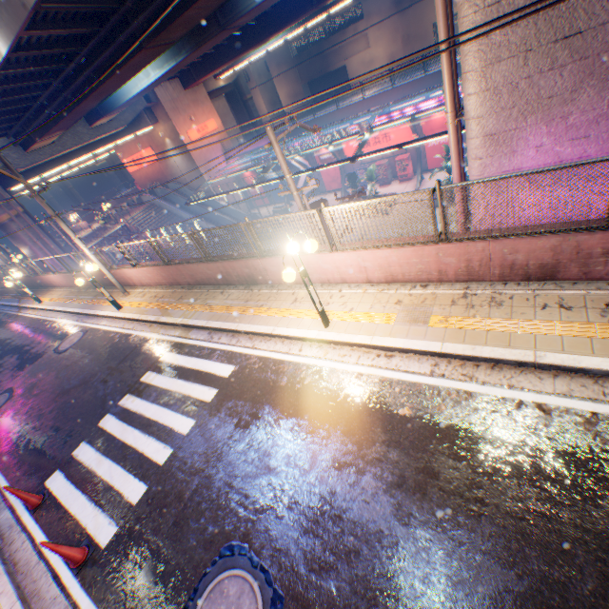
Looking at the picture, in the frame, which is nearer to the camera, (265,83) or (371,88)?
(371,88)

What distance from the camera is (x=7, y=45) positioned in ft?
36.3

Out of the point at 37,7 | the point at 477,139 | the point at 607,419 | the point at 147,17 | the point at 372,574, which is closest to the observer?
the point at 372,574

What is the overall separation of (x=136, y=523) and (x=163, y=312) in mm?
7338

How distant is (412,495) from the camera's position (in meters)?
4.25

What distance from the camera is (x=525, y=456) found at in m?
4.10

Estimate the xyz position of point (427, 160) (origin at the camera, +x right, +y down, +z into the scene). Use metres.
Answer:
(10.68, -12.49, 26.39)

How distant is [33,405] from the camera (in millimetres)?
10250

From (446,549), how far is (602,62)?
294 inches

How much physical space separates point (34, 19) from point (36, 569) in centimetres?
1658

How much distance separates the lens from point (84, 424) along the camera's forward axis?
8375mm

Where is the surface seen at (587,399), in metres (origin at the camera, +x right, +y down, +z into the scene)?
(4.02, 1.34, 4.32)

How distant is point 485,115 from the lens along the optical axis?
19.2 feet

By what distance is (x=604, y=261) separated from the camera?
5156 millimetres

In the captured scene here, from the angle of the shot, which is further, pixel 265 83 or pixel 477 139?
pixel 265 83

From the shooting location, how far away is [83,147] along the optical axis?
2598cm

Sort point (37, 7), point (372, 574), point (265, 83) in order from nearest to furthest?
1. point (372, 574)
2. point (37, 7)
3. point (265, 83)

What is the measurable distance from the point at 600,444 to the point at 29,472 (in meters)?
11.7

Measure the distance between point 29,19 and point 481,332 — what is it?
16.3m

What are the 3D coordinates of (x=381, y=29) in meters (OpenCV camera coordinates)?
(9.52, -34.12, 37.84)

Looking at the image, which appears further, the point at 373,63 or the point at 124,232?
the point at 373,63

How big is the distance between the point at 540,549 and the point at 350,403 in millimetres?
3037

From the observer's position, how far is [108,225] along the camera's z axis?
3081cm
